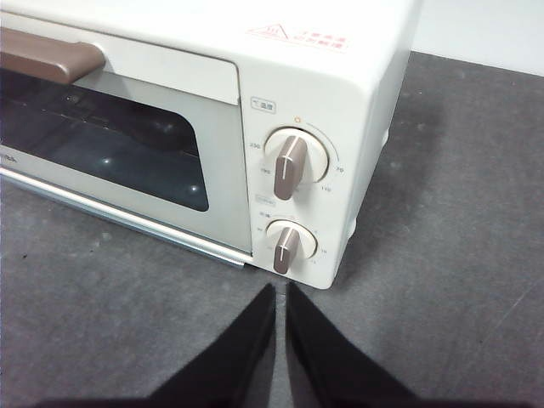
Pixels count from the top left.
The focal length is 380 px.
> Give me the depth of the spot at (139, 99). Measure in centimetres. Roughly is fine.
The estimated depth of the spot at (139, 99) from the camera is 22 centimetres.
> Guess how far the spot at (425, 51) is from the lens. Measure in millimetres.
In camera coordinates, the spot at (425, 51) has a depth of 600 millimetres.
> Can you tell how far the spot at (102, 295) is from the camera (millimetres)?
The spot at (102, 295) lies at roughly 314 millimetres from the camera.
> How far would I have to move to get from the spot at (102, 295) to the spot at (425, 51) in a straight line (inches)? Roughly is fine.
The Euclidean distance from the spot at (102, 295) to the spot at (425, 51) measures 22 inches.
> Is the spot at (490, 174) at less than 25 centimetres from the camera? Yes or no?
no
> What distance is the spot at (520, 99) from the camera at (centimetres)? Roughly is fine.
The spot at (520, 99) lies at roughly 52 centimetres from the camera.
